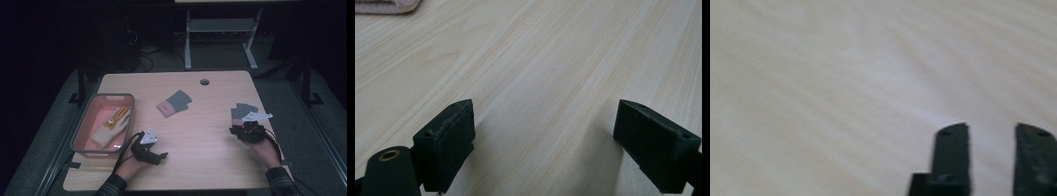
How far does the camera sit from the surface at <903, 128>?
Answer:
Close to 6.4 inches.
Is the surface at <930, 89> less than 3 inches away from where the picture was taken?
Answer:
No
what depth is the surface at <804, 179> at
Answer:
Around 6.2 inches.
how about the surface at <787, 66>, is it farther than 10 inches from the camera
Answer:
No
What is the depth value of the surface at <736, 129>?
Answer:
Close to 7.0 inches.
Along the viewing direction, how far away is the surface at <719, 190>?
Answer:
Its depth is about 6.4 inches.
